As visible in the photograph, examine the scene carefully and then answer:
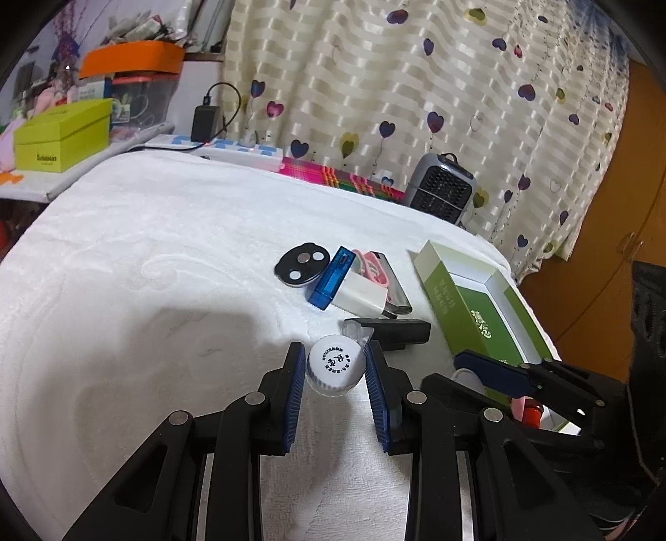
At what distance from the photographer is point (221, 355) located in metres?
0.142

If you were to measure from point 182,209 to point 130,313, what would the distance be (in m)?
0.131

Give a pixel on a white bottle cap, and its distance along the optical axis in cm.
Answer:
(335, 364), 10.7 cm

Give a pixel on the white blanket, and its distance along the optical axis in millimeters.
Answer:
(166, 258), 174 millimeters

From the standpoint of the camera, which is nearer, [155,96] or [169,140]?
[169,140]

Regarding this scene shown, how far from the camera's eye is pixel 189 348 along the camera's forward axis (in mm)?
136

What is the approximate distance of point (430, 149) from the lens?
640 millimetres

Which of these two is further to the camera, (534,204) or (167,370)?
(534,204)

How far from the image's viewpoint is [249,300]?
179 millimetres

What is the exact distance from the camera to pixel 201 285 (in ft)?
0.561

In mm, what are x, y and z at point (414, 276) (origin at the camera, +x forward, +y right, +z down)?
(280, 94, -6)

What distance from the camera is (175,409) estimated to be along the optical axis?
0.348ft

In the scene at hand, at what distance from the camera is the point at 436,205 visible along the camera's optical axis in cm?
41.3

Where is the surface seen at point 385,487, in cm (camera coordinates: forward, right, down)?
(11.2, 3.1, 12.0)

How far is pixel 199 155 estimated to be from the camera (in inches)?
13.51

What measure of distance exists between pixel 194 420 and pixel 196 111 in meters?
0.448

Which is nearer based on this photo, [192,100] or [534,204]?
[192,100]

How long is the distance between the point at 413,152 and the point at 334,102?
0.263 metres

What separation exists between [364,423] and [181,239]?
0.664 ft
